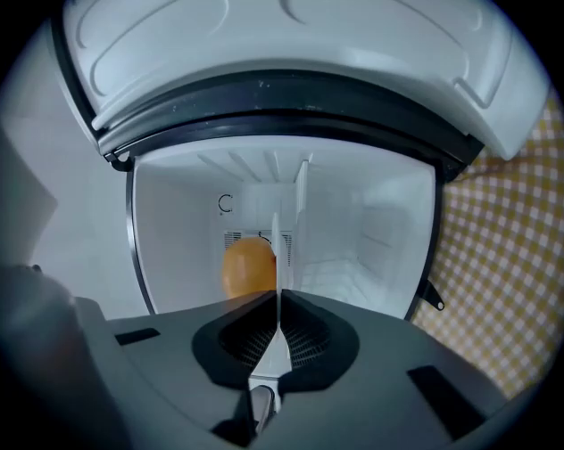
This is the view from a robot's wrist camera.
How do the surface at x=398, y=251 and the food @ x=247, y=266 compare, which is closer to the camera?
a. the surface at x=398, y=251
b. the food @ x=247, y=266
b. the food @ x=247, y=266

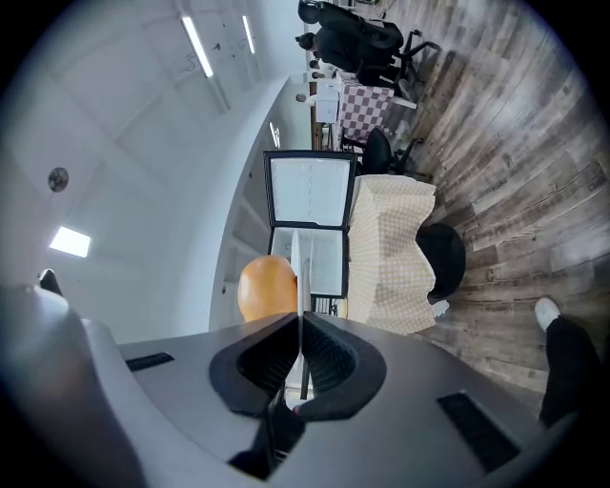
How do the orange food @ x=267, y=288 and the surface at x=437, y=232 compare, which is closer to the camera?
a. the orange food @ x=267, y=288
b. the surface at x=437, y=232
a. the orange food @ x=267, y=288

